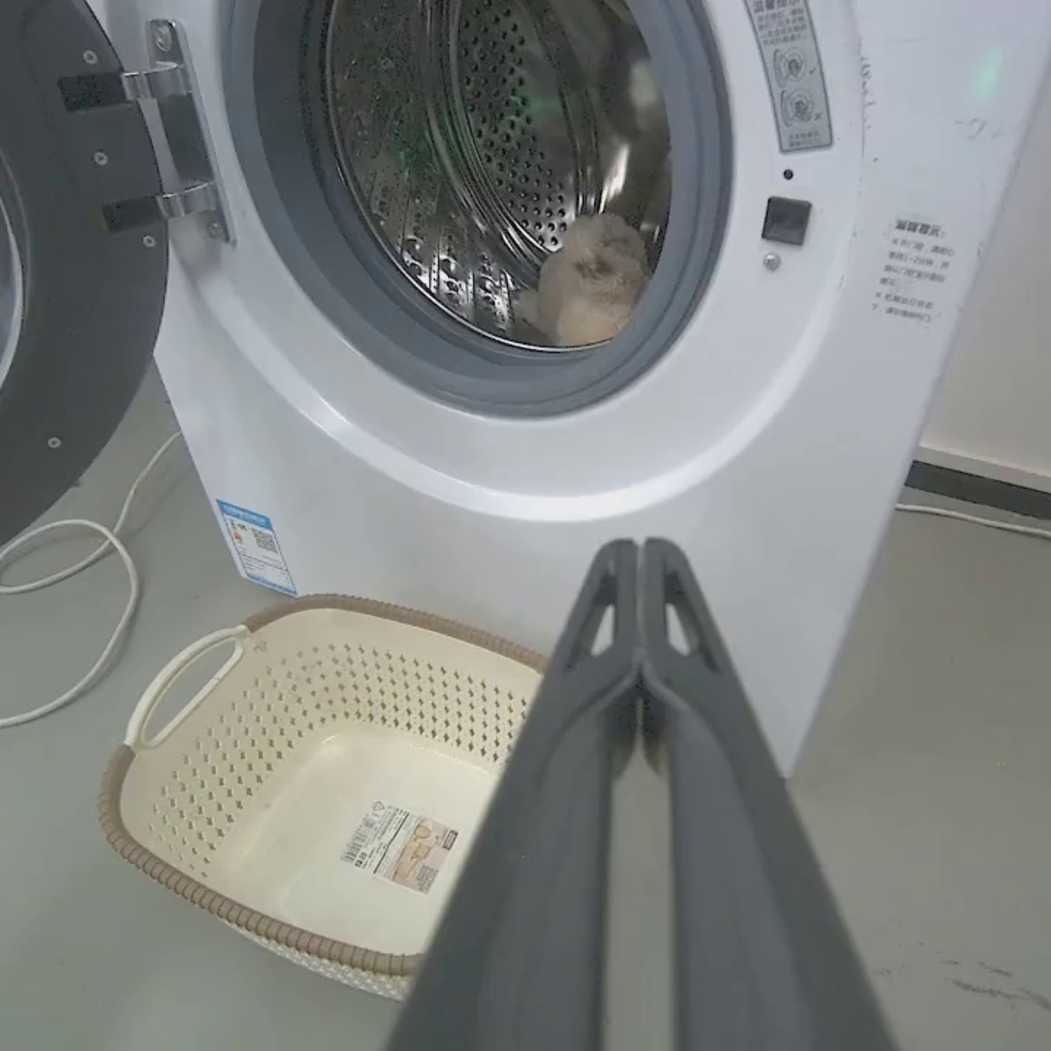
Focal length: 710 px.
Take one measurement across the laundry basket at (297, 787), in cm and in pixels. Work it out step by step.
Actual size ≈ 25.3 cm
Endpoints: (237, 929), (376, 603)
Apparent size = √((376 − 237)² + (929 − 603)²) = 354 px
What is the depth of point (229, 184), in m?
0.498
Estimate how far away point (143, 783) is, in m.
0.489
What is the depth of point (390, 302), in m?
0.561
